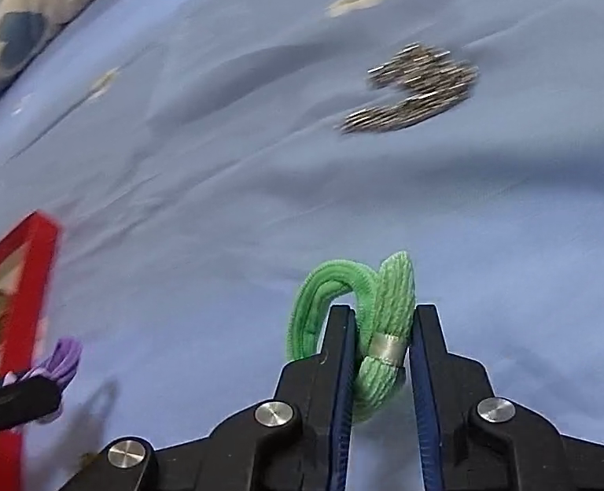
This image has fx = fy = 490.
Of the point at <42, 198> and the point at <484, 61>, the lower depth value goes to the point at <484, 61>.
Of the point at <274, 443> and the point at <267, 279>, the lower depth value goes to the point at <274, 443>.
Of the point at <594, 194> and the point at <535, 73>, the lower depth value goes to the point at <594, 194>.
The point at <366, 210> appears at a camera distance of 20.3 cm.
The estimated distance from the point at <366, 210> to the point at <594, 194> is 9.3 cm.
